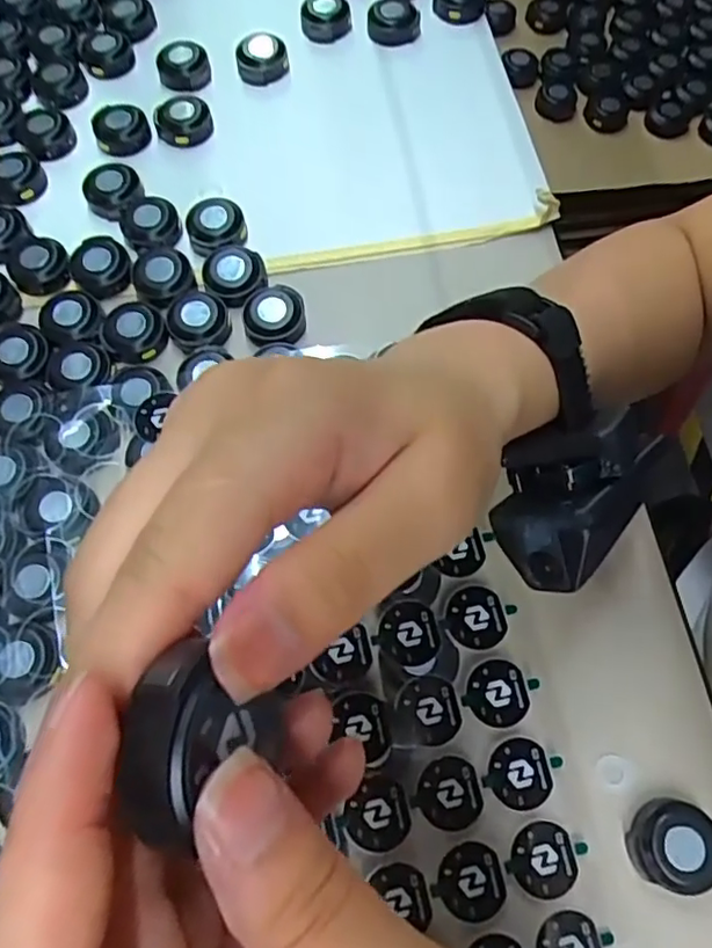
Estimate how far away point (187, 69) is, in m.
0.38
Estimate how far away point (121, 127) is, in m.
0.36
